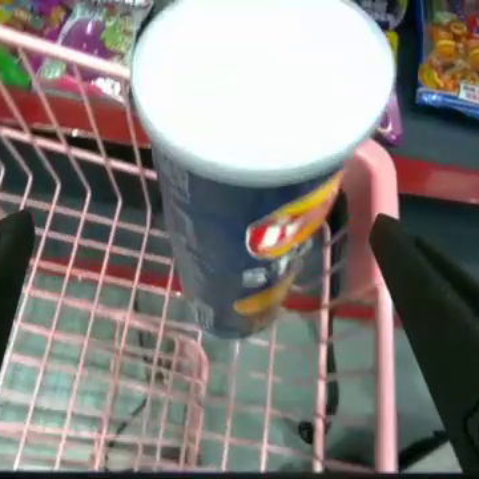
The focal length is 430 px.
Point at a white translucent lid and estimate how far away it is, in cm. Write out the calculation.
Location: (262, 73)
Opposite edges: (133, 93), (389, 93)
Apparent size = 389 − 133 = 256 px
Real size ≈ 6.9 cm
Distance from the camera = focal length × real size / apparent size = 430 × 6.9 / 256 = 11.6 cm
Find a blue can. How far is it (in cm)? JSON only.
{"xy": [250, 148], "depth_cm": 11.2}
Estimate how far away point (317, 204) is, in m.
0.137
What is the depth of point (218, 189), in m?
0.120
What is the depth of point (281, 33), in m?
0.122
